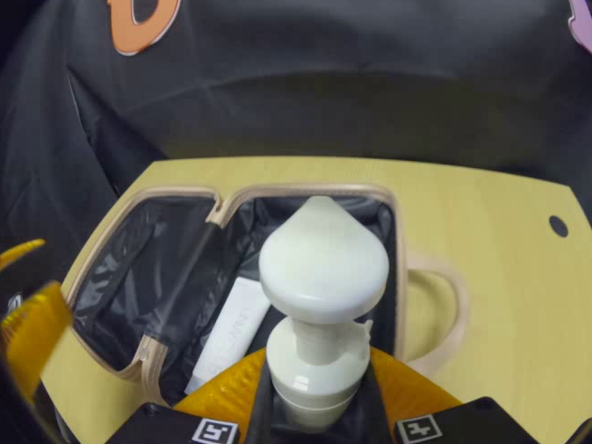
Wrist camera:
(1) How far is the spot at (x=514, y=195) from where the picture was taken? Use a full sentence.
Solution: From the lens, the spot at (x=514, y=195) is about 0.413 m away.
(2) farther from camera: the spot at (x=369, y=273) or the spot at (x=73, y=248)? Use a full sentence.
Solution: Between the spot at (x=369, y=273) and the spot at (x=73, y=248), the object deeper in the scene is the spot at (x=73, y=248).
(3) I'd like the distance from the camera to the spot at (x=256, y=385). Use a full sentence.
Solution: The z-distance from the camera to the spot at (x=256, y=385) is 0.099 m.
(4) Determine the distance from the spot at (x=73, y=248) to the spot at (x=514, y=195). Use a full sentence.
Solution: As the crow flies, the spot at (x=73, y=248) to the spot at (x=514, y=195) is 1.125 m.
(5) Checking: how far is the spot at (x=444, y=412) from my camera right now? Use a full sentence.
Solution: The photo places the spot at (x=444, y=412) at a depth of 0.062 m.
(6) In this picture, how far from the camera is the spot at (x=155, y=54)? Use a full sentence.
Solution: The spot at (x=155, y=54) is at a depth of 0.474 m.
